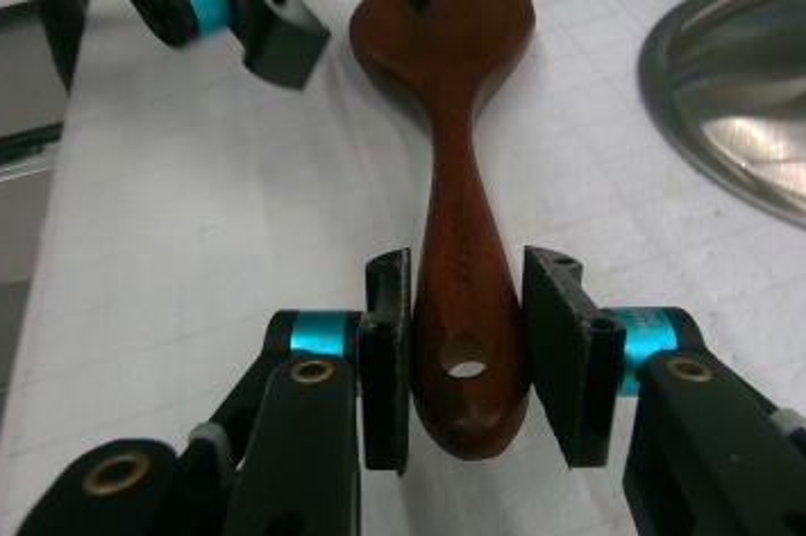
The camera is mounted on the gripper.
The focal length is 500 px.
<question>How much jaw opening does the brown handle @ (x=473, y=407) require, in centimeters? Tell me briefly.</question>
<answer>The brown handle @ (x=473, y=407) has a width of 1.7 cm.</answer>
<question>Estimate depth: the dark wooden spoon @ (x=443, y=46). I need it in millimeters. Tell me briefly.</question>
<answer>From where the picture was taken, the dark wooden spoon @ (x=443, y=46) is about 171 mm away.</answer>
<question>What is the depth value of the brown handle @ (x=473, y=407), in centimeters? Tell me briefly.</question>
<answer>Looking through the camera, the brown handle @ (x=473, y=407) is about 7.8 cm away.</answer>
